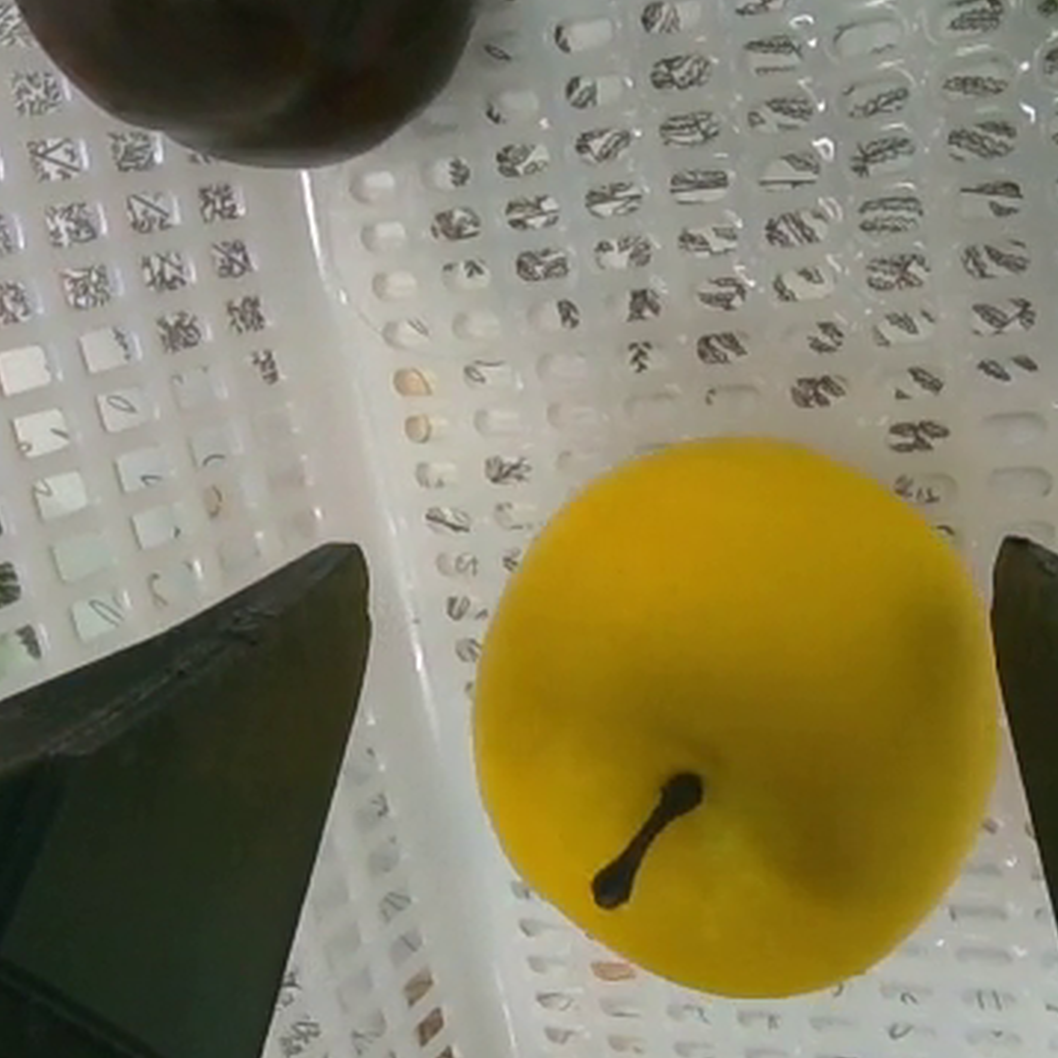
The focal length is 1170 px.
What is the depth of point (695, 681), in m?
0.147
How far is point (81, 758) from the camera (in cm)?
8.0
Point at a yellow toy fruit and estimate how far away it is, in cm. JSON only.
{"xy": [737, 716], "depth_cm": 14.6}
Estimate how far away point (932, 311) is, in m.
0.193
